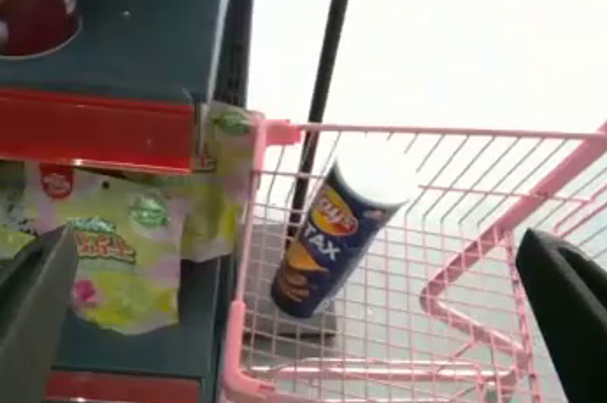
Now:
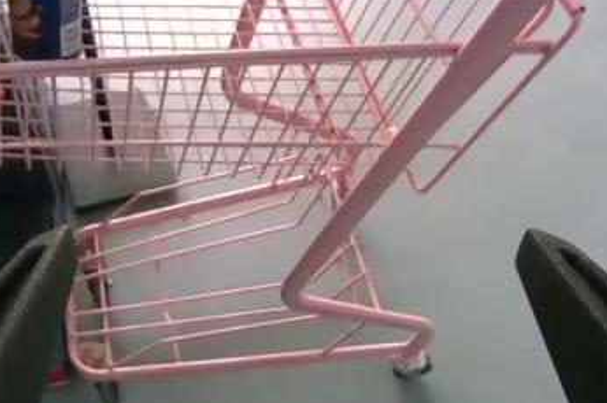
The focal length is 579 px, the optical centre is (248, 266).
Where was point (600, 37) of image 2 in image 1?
out of view
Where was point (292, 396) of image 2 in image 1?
out of view
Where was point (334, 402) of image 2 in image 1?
out of view
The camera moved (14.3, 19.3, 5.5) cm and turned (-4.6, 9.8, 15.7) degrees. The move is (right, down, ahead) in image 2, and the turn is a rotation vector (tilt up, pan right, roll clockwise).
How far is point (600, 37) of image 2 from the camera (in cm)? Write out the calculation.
Match in image 1: out of view, so can't triangulate
Depth by eye ≈ 165.8 cm
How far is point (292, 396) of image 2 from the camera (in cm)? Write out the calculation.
Match in image 1: out of view, so can't triangulate
Depth by eye ≈ 106.8 cm
